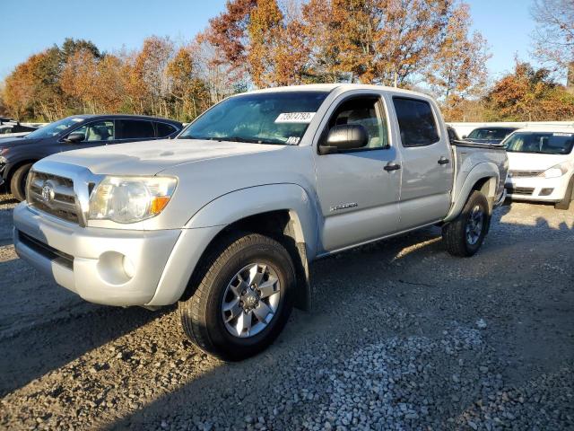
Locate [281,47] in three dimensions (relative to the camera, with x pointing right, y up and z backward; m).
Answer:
(-0.32, 9.32, -23.50)

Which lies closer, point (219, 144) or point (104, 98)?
point (219, 144)

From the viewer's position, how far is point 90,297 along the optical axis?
2469 millimetres

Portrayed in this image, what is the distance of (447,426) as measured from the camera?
2.33 metres

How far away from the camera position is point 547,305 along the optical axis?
13.0ft

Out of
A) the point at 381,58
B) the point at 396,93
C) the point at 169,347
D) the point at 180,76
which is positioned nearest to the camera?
the point at 169,347

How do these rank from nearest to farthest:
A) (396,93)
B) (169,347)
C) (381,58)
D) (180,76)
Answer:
1. (169,347)
2. (396,93)
3. (381,58)
4. (180,76)

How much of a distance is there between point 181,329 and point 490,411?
86.7 inches

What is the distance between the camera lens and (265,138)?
3.38 metres

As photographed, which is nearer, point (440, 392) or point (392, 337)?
point (440, 392)

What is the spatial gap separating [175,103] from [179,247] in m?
34.2

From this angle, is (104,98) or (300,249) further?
(104,98)

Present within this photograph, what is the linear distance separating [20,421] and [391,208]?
312cm

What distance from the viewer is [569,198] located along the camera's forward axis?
869 centimetres

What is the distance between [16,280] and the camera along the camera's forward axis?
4168 millimetres

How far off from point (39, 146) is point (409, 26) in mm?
17820

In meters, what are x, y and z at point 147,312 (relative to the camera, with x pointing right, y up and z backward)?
(-1.19, -0.83, -3.61)

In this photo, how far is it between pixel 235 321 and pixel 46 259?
1285mm

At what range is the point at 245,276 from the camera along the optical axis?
9.47 ft

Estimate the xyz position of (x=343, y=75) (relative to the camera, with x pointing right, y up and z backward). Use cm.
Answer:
(306, 749, -2278)

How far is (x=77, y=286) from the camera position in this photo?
2.47 metres

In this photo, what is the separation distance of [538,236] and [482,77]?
1703 cm

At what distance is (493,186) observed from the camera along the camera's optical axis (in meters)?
5.42
